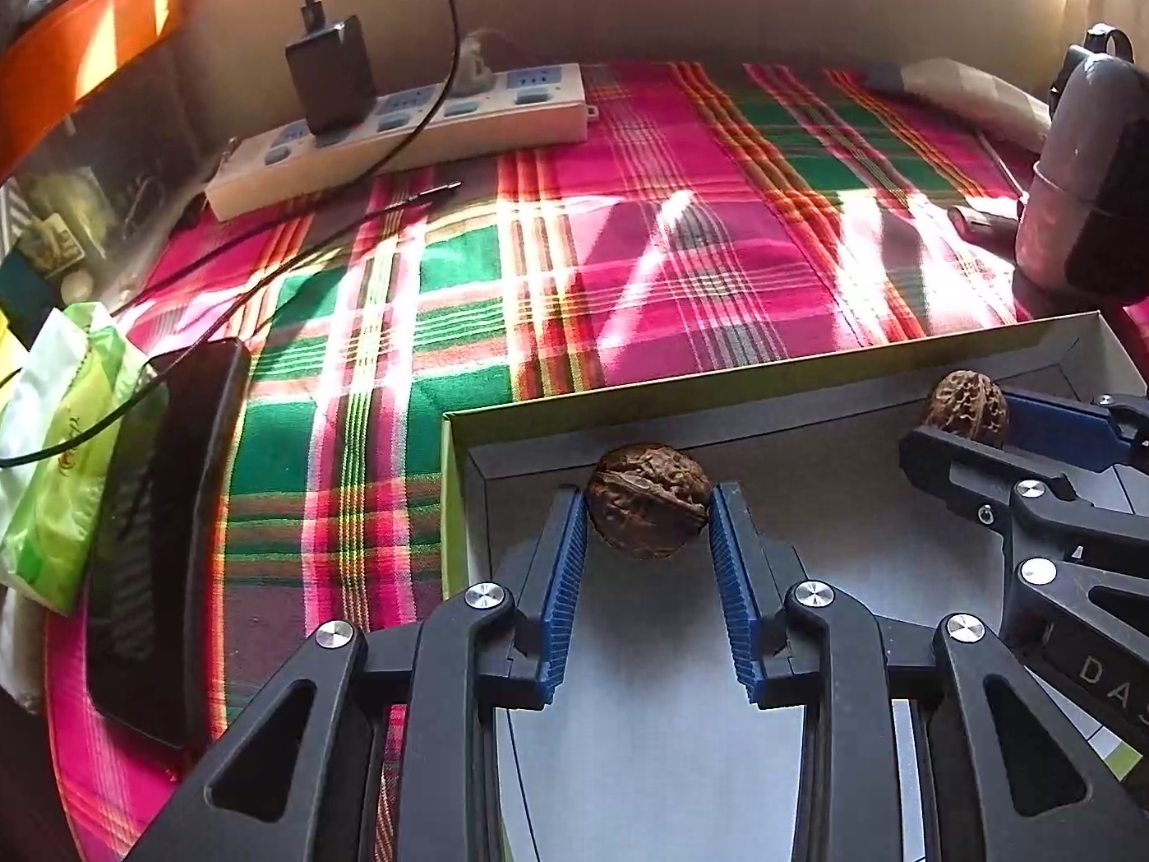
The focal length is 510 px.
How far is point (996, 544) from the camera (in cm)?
12.7
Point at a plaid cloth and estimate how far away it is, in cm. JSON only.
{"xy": [754, 212], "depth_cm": 22.6}
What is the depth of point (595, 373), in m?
0.165
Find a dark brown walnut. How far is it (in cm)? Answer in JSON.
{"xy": [648, 494], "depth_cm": 11.4}
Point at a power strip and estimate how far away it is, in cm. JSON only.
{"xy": [539, 104], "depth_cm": 24.3}
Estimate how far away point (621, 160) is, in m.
0.251
